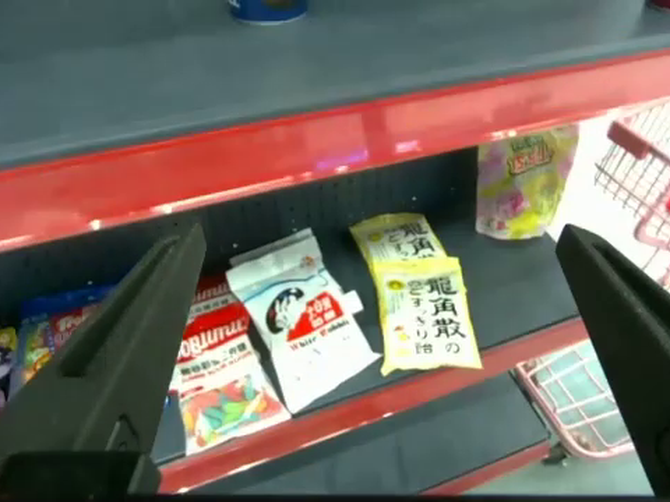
If you measured straight from the white packet at (302, 314) to the yellow packet at (420, 299) with a ruler, what would you get? Measure in centimeters. Tell me briefly. Answer: Around 17.6 centimetres, point to point.
Which is the far one, the white packet at (302, 314) or point (397, 194)? Answer in a sentence. Answer: Point (397, 194), it's more distant.
So how far is point (9, 188) from point (397, 194)? Measure in centimeters. Tell me briefly. Answer: About 60.6 centimetres apart.
What's the camera depth reading for the yellow packet at (420, 299)? Measure in centimeters. Tell me briefly. Answer: Roughly 66.8 centimetres from the viewpoint.
Depth reading at point (291, 375)? Measure in centimeters. Tell me briefly. Answer: Estimated at 59.2 centimetres.
I'd like the distance from the camera to point (473, 434). Measure in centimeters. Tell me briefly. Answer: Roughly 95.0 centimetres from the viewpoint.
How far apart are point (109, 38) and point (334, 56) in real space, point to point? Measure in centimeters. Tell me briefly. Answer: Approximately 18.9 centimetres.
Can you estimate how far point (291, 375) is from point (270, 324)? Measure in centimeters. Tell me briefly. Answer: ~7.4 centimetres
